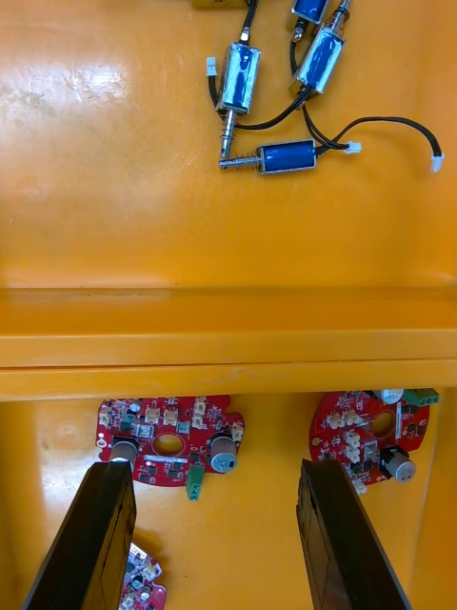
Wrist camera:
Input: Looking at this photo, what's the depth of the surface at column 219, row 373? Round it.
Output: 17 cm
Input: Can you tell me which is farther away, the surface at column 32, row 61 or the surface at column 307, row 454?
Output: the surface at column 307, row 454
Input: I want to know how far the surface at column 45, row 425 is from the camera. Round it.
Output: 24 cm
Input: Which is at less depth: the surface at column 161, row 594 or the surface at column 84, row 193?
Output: the surface at column 84, row 193
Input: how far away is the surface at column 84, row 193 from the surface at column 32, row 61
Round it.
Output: 7 cm
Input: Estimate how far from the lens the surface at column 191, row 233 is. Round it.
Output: 22 cm
